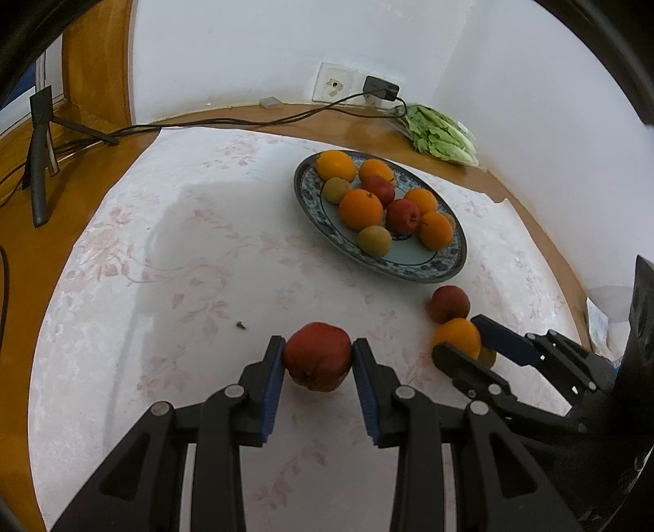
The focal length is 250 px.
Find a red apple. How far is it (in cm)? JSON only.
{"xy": [318, 356], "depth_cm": 10.2}
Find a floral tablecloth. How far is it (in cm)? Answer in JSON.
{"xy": [164, 254], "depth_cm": 14.6}
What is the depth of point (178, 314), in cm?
12.8
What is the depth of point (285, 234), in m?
0.18
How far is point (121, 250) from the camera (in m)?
0.14
